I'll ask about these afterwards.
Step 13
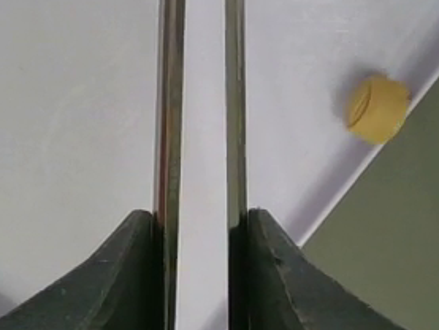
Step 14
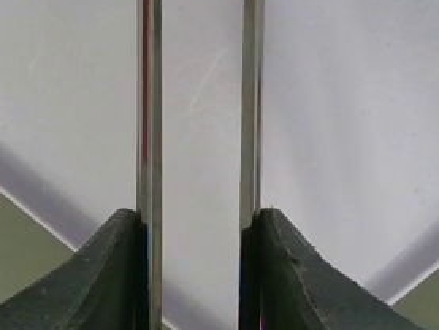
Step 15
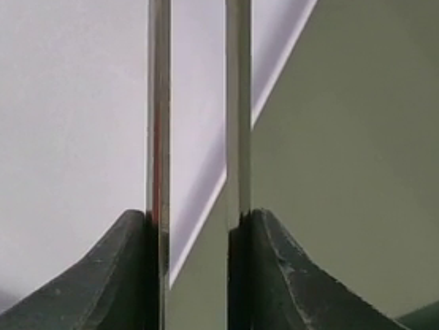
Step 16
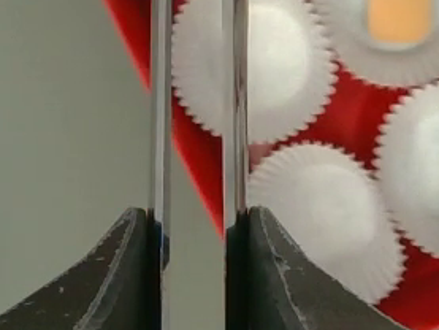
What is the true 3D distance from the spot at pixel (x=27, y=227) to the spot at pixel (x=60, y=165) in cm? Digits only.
4.0
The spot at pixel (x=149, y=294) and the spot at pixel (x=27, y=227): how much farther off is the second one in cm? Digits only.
21.6
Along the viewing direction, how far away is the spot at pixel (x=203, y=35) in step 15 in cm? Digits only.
23.2
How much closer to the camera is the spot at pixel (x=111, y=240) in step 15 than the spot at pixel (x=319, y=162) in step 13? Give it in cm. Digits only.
13.9
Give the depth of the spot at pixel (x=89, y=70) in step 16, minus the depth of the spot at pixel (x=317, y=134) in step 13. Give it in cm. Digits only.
5.7
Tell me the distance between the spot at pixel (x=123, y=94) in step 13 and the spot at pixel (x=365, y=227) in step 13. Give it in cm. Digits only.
11.8
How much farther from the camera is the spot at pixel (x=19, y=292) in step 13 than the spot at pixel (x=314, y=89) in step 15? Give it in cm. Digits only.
3.8
